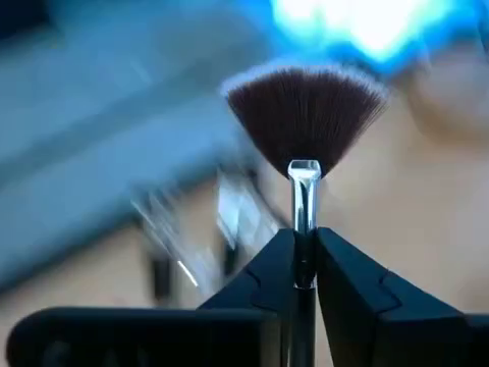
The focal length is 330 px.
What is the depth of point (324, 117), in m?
0.094
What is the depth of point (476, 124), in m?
0.371
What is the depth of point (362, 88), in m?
0.094
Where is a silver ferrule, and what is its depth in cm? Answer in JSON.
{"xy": [305, 172], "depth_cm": 8.8}
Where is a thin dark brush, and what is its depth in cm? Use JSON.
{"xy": [307, 107], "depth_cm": 9.4}
